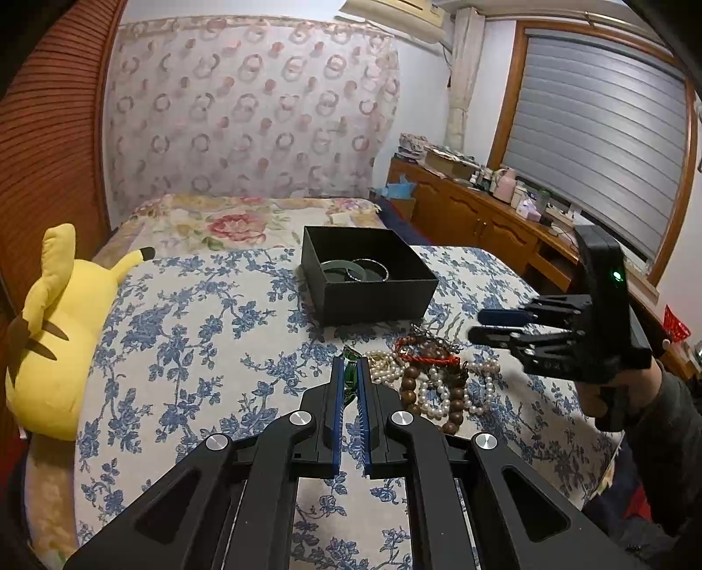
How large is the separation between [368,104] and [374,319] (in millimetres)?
2167

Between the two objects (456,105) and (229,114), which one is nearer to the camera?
(229,114)

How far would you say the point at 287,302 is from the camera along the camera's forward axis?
301 millimetres

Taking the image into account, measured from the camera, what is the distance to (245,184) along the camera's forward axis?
184.9 cm

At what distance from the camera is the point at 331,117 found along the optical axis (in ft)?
5.80

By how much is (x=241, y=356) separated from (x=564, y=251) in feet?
4.70

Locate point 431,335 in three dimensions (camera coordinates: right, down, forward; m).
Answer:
(0.093, 0.043, 0.300)

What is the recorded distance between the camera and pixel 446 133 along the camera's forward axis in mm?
1924

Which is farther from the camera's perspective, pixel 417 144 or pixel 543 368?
pixel 417 144

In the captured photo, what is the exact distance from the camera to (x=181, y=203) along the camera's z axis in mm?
1074

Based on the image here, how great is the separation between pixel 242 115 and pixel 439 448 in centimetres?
214.3

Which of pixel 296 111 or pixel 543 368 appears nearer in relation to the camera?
pixel 543 368

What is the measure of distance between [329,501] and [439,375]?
15.5 centimetres

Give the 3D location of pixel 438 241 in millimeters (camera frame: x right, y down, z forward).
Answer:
(630, -408, 1835)

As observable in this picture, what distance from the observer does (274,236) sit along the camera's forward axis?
1.03 metres

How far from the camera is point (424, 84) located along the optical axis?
178.1 cm

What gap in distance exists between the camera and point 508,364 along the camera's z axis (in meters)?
0.28
